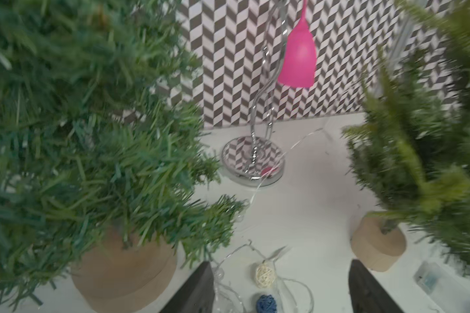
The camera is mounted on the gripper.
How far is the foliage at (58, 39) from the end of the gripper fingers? 13.7 cm
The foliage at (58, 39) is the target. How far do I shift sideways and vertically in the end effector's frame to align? left by 9.9 cm / up by 7.7 cm
